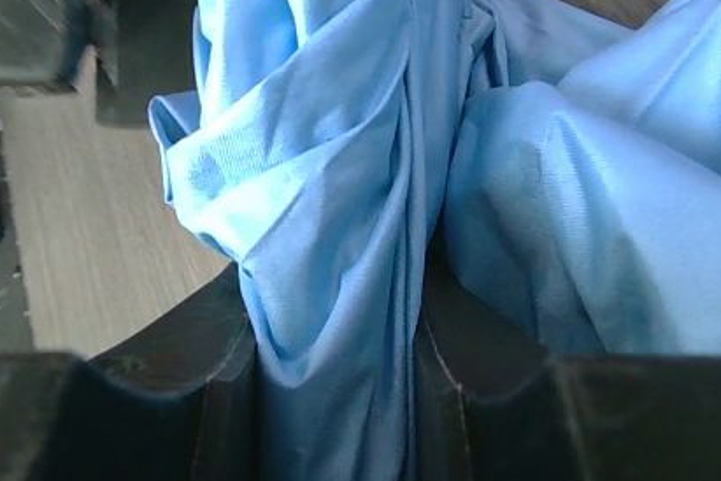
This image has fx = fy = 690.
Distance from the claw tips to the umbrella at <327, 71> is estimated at 6.5cm.
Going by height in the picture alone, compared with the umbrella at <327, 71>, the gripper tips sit lower.
